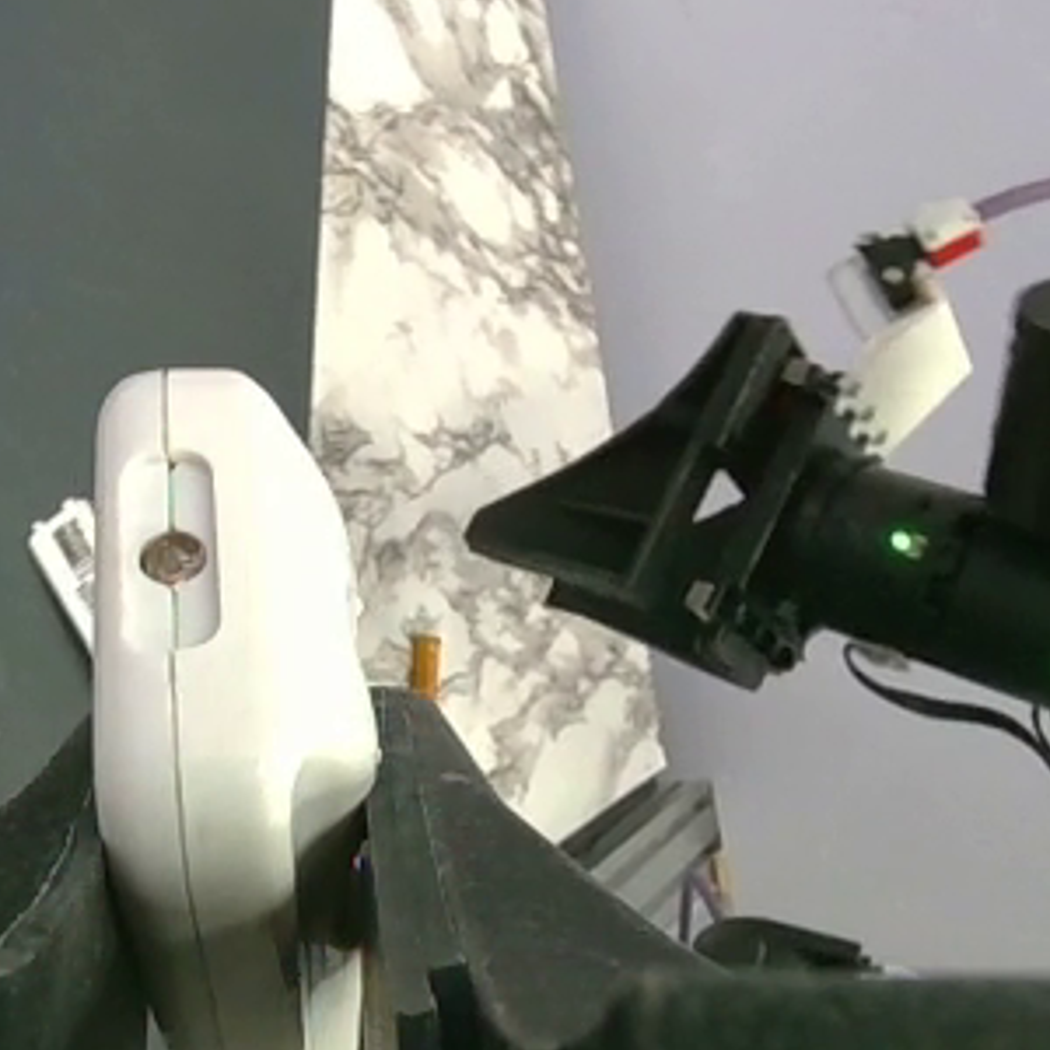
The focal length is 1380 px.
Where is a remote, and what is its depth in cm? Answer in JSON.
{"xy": [229, 747], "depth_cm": 9.7}
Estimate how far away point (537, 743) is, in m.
0.68
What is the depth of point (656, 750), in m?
0.82
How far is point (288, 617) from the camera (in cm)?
10.4
